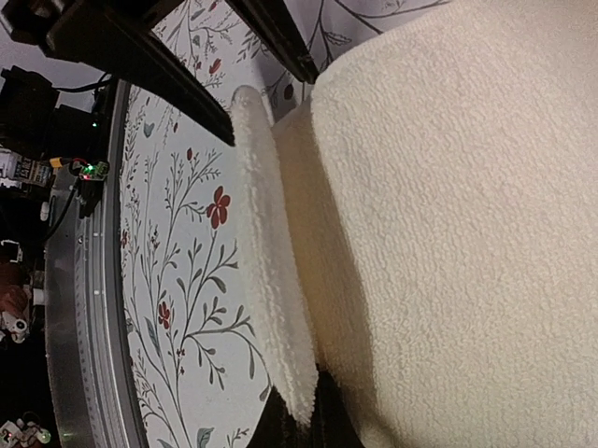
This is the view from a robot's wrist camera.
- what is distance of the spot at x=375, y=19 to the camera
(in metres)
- 0.110 m.
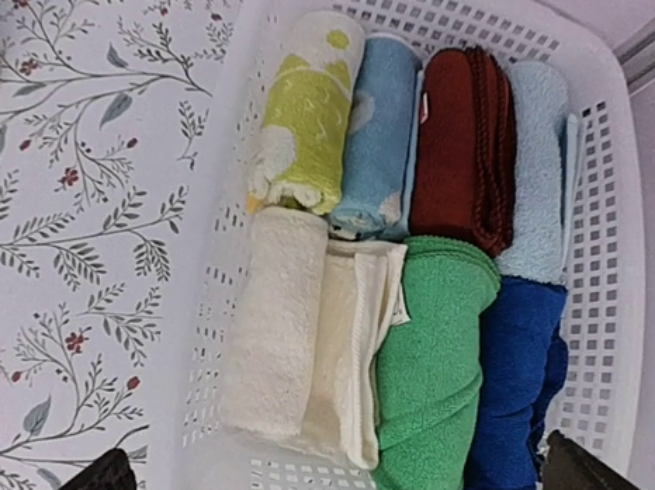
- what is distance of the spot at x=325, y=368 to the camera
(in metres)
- 0.260 m.
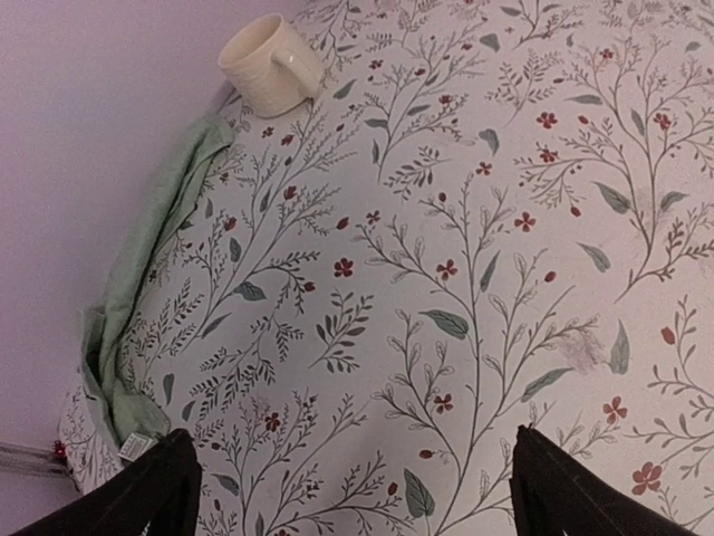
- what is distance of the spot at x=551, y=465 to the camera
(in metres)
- 0.071 m.
